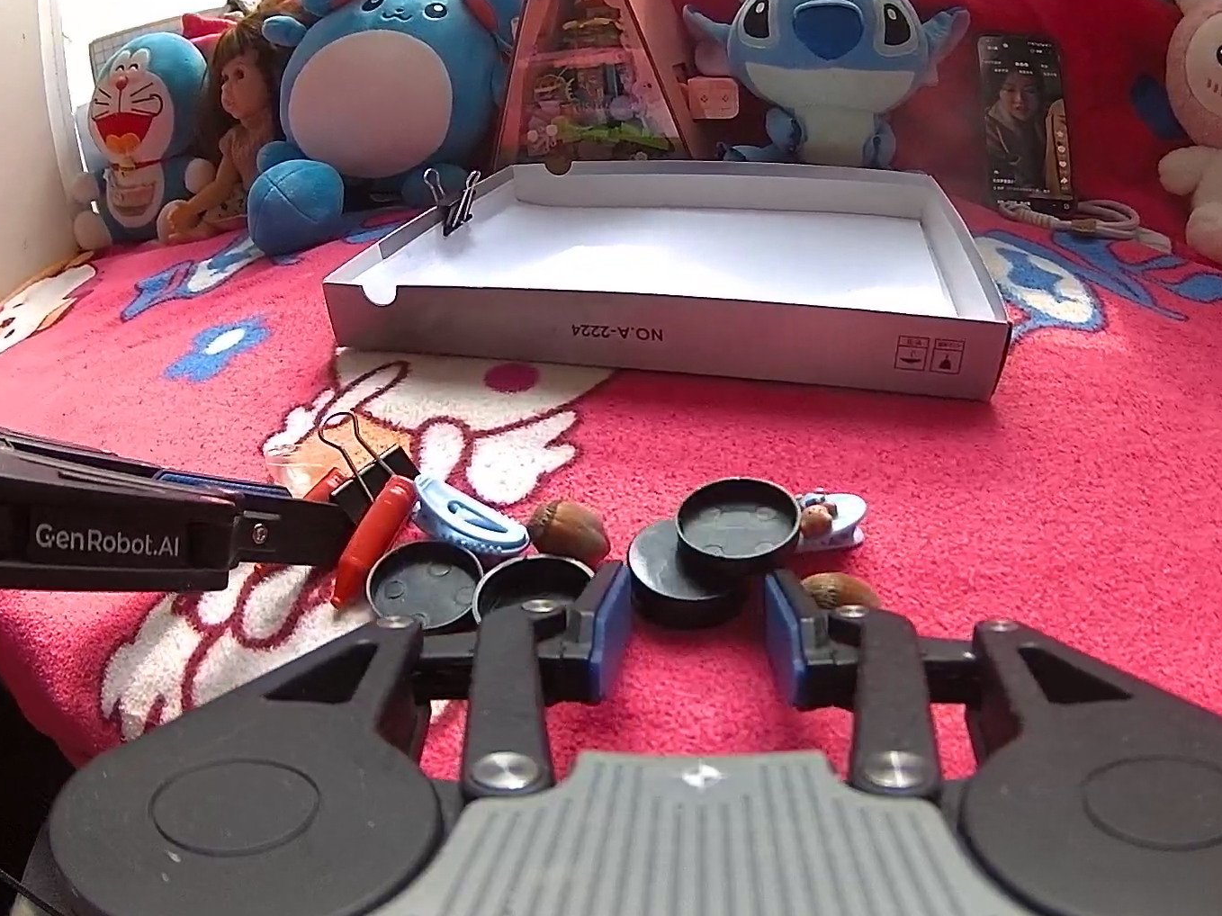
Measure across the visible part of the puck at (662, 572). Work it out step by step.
Actual size ≈ 2.9 cm
Endpoints: (631, 544), (720, 623)
Size in pixels = √((720 − 631)² + (623 − 544)²) = 119 px
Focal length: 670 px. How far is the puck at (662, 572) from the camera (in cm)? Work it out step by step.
Depth = focal length × actual size ÷ size in pixels = 670 × 2.9 ÷ 119 = 16.3 cm
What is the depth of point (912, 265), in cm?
36.0
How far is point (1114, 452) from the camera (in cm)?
21.6
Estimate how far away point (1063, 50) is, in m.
0.452
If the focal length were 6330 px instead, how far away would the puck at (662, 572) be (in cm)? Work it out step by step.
Depth = focal length × actual size ÷ size in pixels = 6330 × 2.9 ÷ 119 = 154.3 cm
